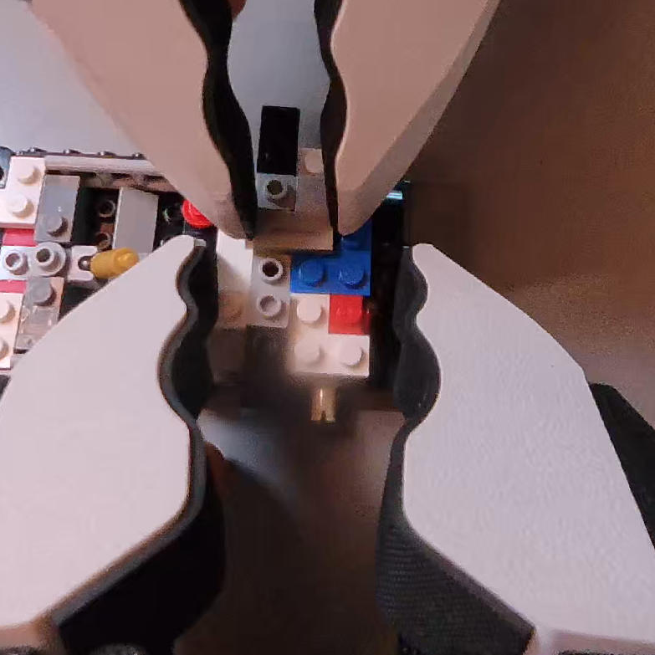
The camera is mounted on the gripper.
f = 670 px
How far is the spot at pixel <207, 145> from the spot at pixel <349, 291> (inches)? distance from the spot at pixel <207, 145> to the spot at pixel <349, 291> is roughly 1.7 inches
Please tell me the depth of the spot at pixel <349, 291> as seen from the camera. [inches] Relative to the camera, the spot at pixel <349, 291> sits at a depth of 5.3 inches.
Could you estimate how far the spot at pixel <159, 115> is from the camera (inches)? In this image, the depth of the spot at pixel <159, 115> is roughly 4.1 inches.
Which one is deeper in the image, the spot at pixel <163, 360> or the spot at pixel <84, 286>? Between the spot at pixel <84, 286> and the spot at pixel <163, 360>, the greater distance from the camera belongs to the spot at pixel <84, 286>.
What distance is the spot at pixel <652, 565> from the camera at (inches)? The spot at pixel <652, 565> sits 2.8 inches from the camera.
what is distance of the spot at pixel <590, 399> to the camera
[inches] From where the picture was taken, the spot at pixel <590, 399> is about 3.6 inches away.
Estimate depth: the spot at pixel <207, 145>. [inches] From the viewpoint of this photo, the spot at pixel <207, 145> is 4.3 inches away.
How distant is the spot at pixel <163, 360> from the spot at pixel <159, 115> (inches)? Between the spot at pixel <159, 115> and the spot at pixel <163, 360>, the distance is 1.6 inches.
